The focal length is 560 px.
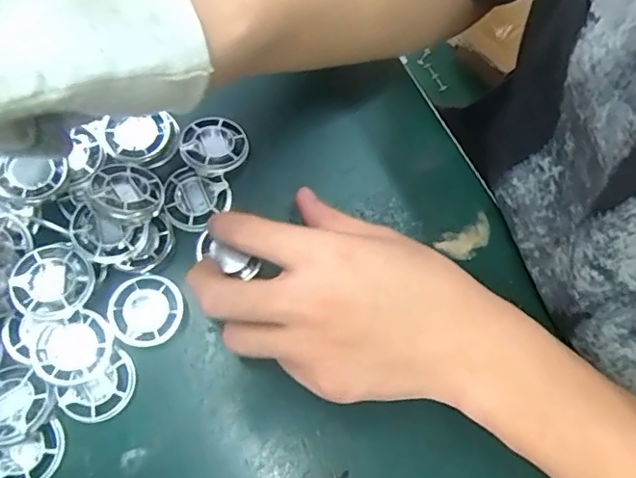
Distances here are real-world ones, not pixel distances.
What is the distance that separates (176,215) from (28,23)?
14.3 cm

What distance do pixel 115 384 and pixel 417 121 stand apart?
0.231m

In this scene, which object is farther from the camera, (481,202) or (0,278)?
(481,202)

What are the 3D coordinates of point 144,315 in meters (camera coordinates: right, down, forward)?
(-0.093, 0.041, 0.301)

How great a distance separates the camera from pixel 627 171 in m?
0.229

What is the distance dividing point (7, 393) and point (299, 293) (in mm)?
159

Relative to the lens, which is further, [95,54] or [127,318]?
[127,318]

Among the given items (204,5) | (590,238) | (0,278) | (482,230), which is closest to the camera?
(204,5)

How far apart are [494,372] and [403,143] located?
155mm

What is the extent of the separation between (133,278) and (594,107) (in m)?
0.241

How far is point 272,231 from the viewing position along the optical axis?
10.56 inches

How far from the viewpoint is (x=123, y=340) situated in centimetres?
29.6

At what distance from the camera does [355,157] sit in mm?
345

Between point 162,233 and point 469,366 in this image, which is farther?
point 162,233

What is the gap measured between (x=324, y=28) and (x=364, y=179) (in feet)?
0.311

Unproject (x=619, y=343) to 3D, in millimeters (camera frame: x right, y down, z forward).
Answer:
(153, 53, 285)

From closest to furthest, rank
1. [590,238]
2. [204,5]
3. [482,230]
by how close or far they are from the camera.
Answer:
1. [204,5]
2. [590,238]
3. [482,230]

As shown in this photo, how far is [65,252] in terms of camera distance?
11.62 inches

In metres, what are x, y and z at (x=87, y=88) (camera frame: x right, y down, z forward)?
(-0.079, -0.052, 0.192)

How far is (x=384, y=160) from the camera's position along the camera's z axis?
1.127 ft

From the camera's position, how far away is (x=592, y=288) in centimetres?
27.4

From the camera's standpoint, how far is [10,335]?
0.291 m

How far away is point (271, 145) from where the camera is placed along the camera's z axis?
356 millimetres
